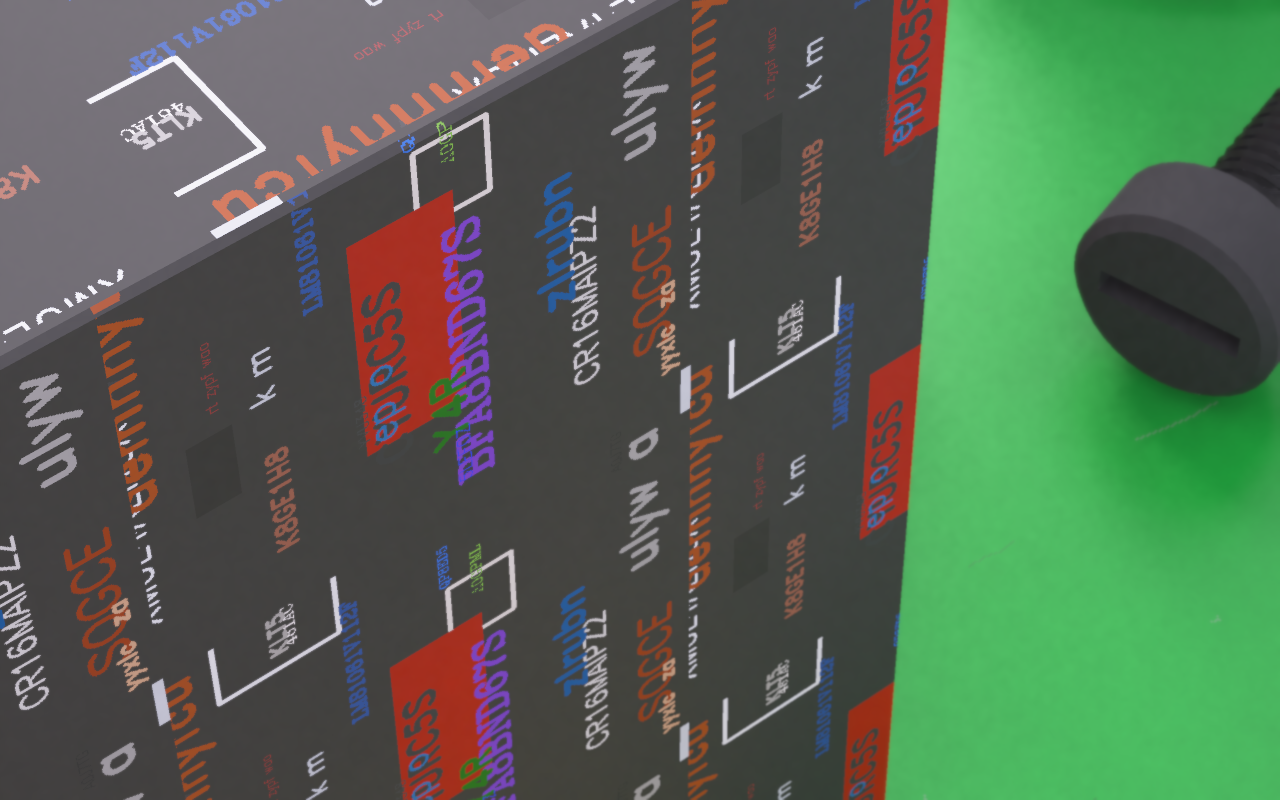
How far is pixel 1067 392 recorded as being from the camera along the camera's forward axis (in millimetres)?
607

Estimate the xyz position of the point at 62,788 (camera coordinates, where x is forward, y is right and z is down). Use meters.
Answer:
(0.383, -0.061, 0.041)

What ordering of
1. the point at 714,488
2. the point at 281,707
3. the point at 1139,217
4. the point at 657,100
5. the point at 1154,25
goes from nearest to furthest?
the point at 657,100, the point at 281,707, the point at 714,488, the point at 1139,217, the point at 1154,25

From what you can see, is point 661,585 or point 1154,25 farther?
point 1154,25

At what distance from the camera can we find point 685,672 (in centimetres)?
45.4

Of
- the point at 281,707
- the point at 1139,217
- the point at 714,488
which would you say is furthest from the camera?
the point at 1139,217

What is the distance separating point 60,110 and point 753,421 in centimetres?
10.5

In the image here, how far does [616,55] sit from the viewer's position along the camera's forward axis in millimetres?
363

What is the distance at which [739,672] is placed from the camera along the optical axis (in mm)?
463

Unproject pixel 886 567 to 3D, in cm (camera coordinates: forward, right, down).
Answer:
(47.0, 3.2, 2.2)

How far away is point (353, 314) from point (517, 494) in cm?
4.7

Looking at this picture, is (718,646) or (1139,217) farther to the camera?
(1139,217)

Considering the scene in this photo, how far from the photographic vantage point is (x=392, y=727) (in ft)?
1.370

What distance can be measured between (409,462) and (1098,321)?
0.795 ft

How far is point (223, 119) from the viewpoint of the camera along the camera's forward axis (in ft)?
1.157

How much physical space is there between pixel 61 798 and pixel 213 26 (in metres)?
0.085

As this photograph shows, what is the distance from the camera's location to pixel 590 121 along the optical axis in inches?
14.46

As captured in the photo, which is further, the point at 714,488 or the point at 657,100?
the point at 714,488

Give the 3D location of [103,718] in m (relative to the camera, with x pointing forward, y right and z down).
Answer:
(0.379, -0.056, 0.033)

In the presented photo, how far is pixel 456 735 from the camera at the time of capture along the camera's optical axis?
0.428m

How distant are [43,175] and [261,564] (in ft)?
0.174

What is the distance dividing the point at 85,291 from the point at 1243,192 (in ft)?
0.947

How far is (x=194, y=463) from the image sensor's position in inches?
14.23
